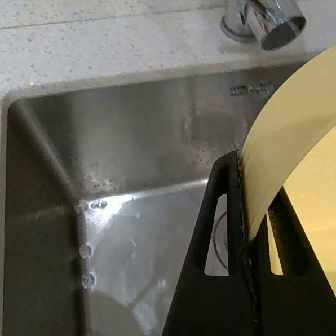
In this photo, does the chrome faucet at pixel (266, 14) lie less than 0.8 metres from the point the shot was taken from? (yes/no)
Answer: Yes.
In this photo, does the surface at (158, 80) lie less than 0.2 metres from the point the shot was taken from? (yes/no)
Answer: No.
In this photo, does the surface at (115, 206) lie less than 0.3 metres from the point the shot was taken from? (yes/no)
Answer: No.
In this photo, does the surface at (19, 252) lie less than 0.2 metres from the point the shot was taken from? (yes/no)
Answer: No.
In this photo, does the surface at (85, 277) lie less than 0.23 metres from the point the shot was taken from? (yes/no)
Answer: No.
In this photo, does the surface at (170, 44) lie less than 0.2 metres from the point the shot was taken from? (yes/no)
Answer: No.
